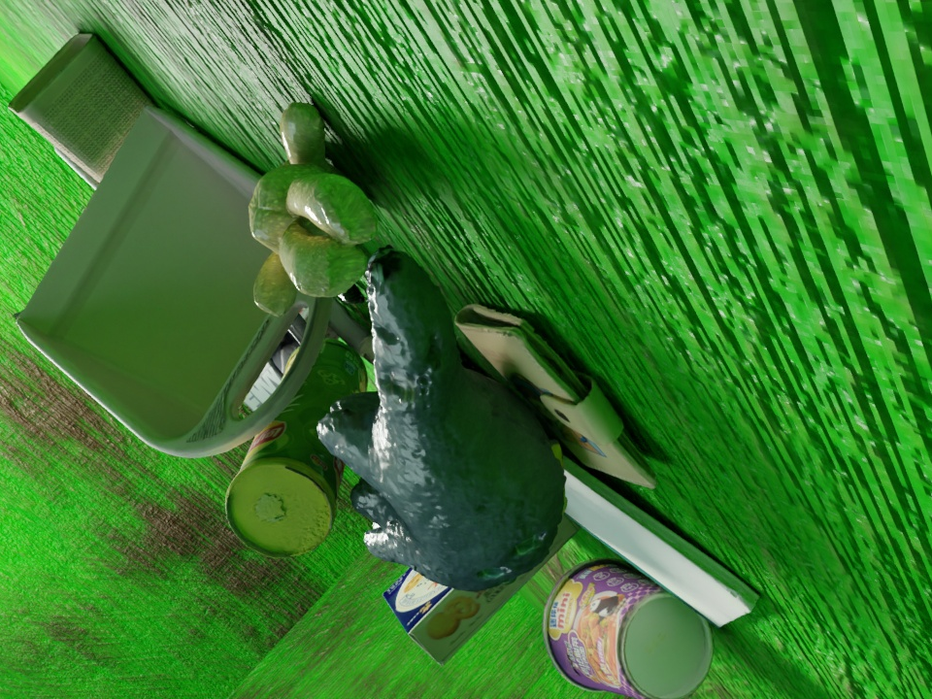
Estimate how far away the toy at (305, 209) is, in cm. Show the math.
Edge pixels: (305, 103), (320, 298)
Real span ≈ 9.5 cm
Apparent span = √((320 - 305)² + (298 - 103)²) = 196 px
Focal length ≈ 890 px
Distance = focal length · real span / apparent span = 890 · 9.5 / 196 = 43.1 cm
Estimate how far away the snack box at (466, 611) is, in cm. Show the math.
Edge pixels: (425, 652), (566, 515)
Real span ≈ 19.3 cm
Apparent span = √((566 - 425)² + (652 - 515)²) = 197 px
Distance = focal length · real span / apparent span = 890 · 19.3 / 197 = 87.2 cm
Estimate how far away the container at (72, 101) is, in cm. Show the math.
Edge pixels: (20, 89), (107, 170)
Real span ≈ 10.3 cm
Apparent span = √((107 - 20)² + (170 - 89)²) = 119 px
Distance = focal length · real span / apparent span = 890 · 10.3 / 119 = 77.0 cm
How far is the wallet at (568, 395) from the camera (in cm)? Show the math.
Edge pixels: (479, 305), (649, 488)
Real span ≈ 12.9 cm
Apparent span = √((649 - 479)² + (488 - 305)²) = 250 px
Distance = focal length · real span / apparent span = 890 · 12.9 / 250 = 45.9 cm
